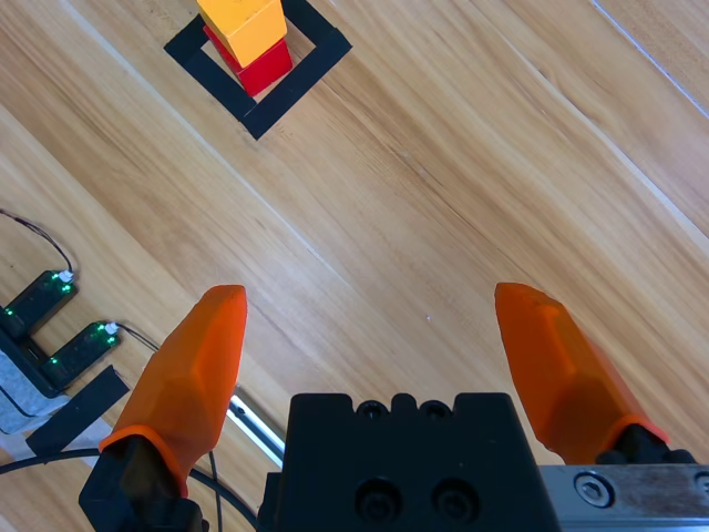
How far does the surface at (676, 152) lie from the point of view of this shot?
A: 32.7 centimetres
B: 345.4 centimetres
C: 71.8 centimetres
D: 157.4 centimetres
A
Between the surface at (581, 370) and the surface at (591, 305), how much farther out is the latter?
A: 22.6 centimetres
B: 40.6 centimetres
A
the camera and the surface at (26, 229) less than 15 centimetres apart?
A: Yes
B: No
B
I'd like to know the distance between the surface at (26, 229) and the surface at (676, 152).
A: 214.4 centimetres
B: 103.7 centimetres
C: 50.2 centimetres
C
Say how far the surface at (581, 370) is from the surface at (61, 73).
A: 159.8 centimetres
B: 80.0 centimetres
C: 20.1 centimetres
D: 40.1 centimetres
D
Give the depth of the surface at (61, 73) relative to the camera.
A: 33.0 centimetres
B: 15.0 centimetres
A
